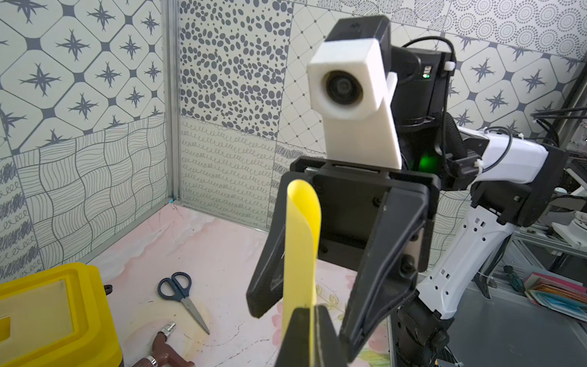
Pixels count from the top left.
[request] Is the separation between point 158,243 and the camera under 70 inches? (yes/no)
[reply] yes
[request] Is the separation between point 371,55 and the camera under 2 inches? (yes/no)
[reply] no
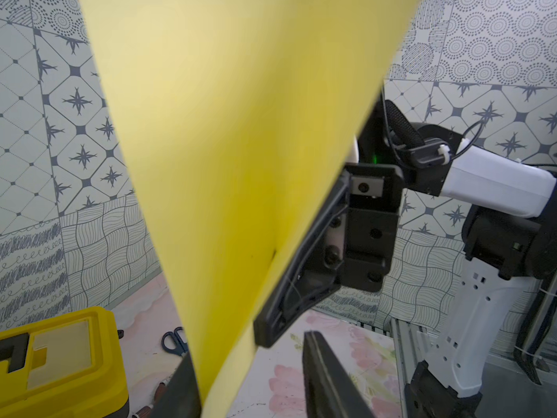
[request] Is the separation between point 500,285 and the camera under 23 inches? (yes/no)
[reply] yes
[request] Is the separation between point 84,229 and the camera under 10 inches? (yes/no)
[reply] no
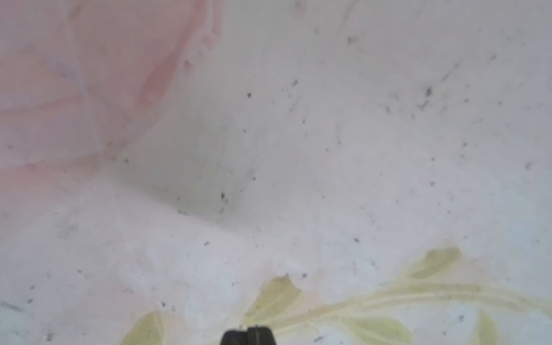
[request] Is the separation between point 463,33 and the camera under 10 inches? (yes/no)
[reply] yes
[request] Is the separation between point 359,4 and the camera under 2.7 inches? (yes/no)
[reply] no
